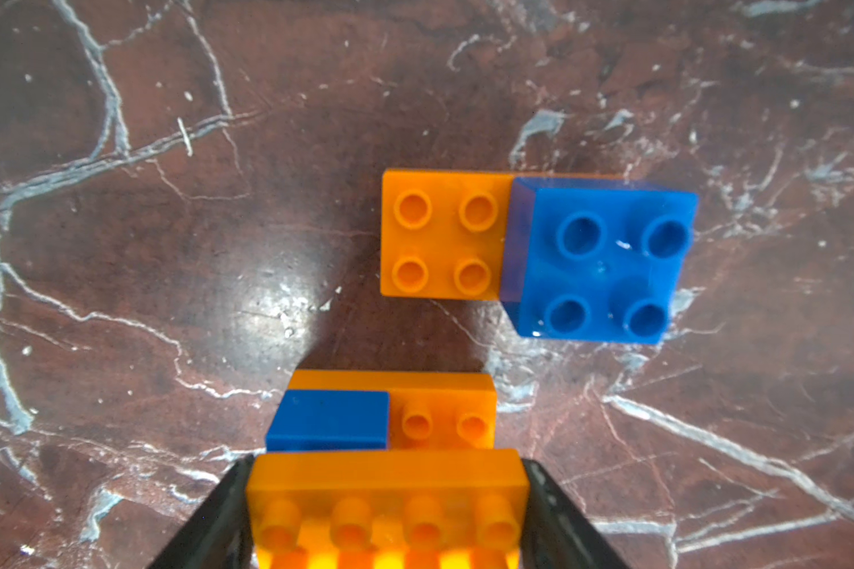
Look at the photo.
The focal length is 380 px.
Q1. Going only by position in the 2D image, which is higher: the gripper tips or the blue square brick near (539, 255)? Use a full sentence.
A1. The blue square brick near (539, 255) is higher in the 2D image.

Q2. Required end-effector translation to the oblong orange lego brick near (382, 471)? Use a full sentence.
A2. The end effector reaches the oblong orange lego brick near (382, 471) with its fingertips after moving 1 millimetre to the left, 10 millimetres up and 5 millimetres back.

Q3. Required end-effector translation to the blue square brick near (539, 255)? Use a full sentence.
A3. The end effector reaches the blue square brick near (539, 255) with its fingertips after moving 32 millimetres to the right, 52 millimetres up and 10 millimetres forward.

